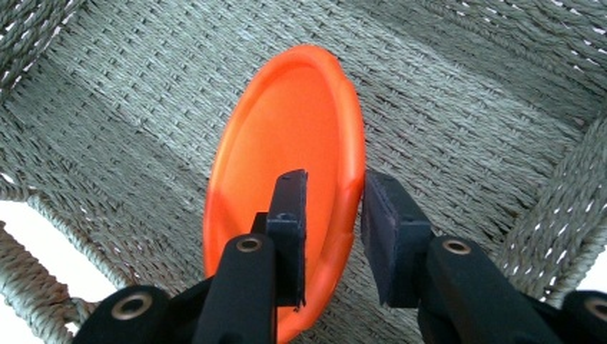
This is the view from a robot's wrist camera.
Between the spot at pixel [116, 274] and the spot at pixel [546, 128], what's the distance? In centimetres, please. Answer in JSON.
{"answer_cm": 26.6}
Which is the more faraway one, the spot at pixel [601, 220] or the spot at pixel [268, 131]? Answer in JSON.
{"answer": "spot at pixel [268, 131]"}
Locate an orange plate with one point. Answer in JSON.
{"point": [282, 128]}
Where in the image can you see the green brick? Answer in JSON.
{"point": null}
